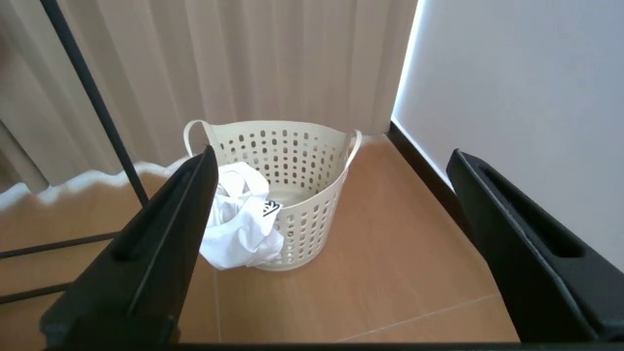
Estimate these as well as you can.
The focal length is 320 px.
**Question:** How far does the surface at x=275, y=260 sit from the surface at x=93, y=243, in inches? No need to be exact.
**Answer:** Roughly 25 inches.

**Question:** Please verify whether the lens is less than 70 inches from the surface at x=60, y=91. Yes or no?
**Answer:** Yes.

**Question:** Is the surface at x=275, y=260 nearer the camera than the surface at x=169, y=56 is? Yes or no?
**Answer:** Yes.

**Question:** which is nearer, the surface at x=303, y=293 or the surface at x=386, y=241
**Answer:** The surface at x=303, y=293.

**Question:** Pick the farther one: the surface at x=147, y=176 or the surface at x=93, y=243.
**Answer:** The surface at x=147, y=176.

